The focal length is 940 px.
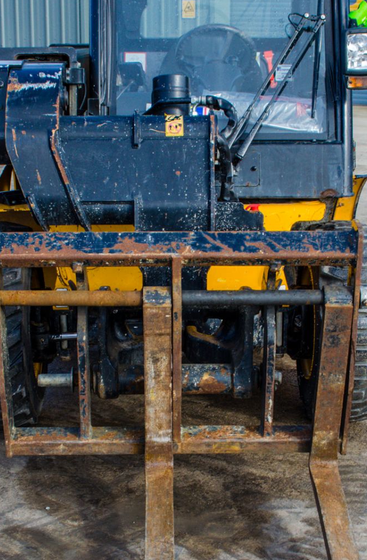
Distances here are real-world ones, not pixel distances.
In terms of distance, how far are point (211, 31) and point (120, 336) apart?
1.56 metres

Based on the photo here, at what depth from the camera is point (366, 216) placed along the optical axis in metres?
8.83

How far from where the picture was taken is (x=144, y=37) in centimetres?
437

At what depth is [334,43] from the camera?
4.26 metres

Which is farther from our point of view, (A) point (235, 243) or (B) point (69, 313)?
(B) point (69, 313)

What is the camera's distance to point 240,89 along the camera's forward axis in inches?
168

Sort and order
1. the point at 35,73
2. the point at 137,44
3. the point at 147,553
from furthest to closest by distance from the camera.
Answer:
the point at 137,44
the point at 35,73
the point at 147,553

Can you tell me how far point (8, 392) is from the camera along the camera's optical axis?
11.2ft

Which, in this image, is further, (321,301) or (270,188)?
(270,188)

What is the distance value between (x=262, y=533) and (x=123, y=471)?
741 millimetres

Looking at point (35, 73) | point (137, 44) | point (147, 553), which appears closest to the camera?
point (147, 553)

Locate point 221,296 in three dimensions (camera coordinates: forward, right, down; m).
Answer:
(3.33, 0.13, 0.06)

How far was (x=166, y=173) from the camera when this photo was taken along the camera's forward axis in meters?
3.52

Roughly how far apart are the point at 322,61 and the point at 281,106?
0.96 feet

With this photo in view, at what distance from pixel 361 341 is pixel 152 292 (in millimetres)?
1024

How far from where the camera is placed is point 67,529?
3521 millimetres

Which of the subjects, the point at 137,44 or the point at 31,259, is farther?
the point at 137,44

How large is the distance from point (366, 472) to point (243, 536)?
29.9 inches

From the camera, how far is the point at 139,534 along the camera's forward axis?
349 cm

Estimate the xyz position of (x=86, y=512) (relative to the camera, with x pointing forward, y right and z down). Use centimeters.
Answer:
(365, -38, 90)

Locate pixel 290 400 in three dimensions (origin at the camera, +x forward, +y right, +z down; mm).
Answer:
(4566, 519, 585)

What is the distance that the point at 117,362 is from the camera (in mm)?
3696

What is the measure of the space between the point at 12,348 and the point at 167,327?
742 millimetres
